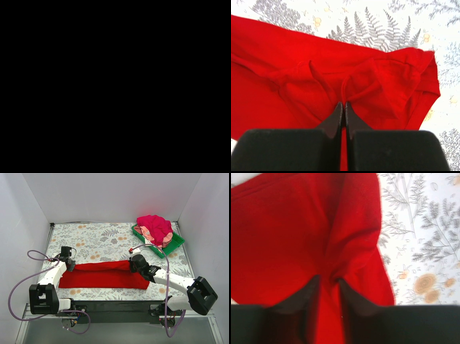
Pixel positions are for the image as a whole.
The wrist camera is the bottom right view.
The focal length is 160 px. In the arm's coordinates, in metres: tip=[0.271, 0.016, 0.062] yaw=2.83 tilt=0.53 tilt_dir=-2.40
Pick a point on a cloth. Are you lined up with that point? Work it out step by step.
Cloth: pixel (285, 235)
Where the gripper would land: (318, 261)
Offset right in the picture ~ -0.035 m
Offset up in the picture ~ 0.035 m
Picture right, in the arm's axes = (cos(yaw), sin(yaw)) = (cos(2.83), sin(2.83)) = (-0.952, 0.307)
Picture up, in the arm's axes = (-sin(yaw), cos(yaw)) = (-0.307, -0.952)
Move = offset right * picture right + offset up * picture up = -0.035 * (-0.952, 0.307) + 0.035 * (-0.307, -0.952) = (0.023, -0.044) m
Goal = tip + move = (0.271, 0.016) + (0.023, -0.044) = (0.294, -0.028) m
Length of the move = sqrt(0.023**2 + (-0.044)**2) = 0.050 m
Lined up (within 0.02 m)? 0.050 >= 0.02, so no
